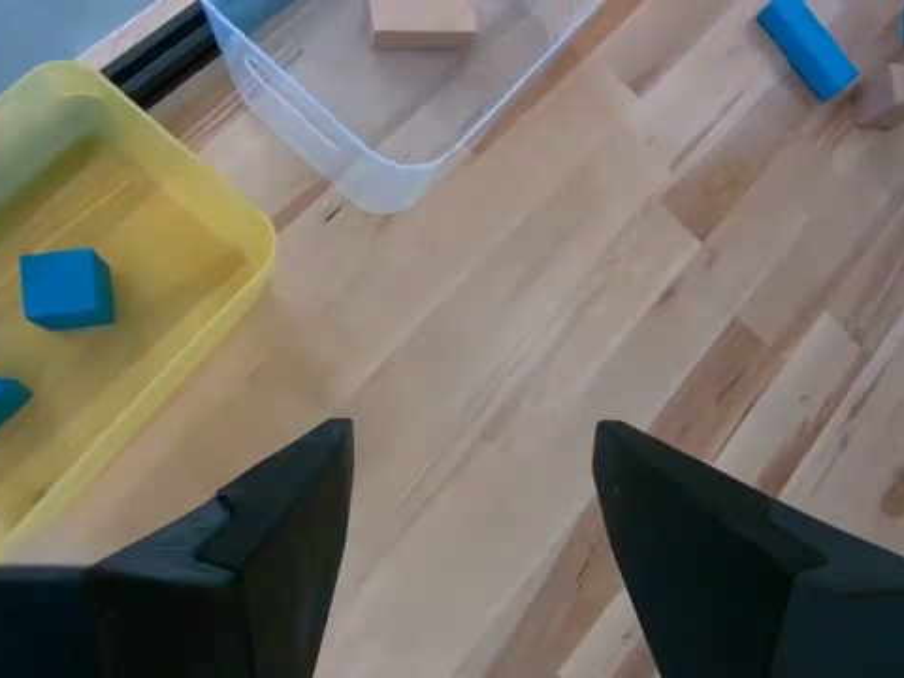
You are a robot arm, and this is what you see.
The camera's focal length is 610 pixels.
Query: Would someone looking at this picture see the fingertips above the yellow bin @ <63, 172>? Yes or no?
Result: No
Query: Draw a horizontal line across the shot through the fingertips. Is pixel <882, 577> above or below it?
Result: Below
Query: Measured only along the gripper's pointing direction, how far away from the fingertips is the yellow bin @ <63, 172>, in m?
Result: Roughly 0.213m
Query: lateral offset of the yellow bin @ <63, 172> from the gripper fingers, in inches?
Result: 7.6in to the left
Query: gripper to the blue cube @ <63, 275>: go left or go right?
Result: Left
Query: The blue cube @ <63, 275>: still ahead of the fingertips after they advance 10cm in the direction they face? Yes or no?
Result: Yes
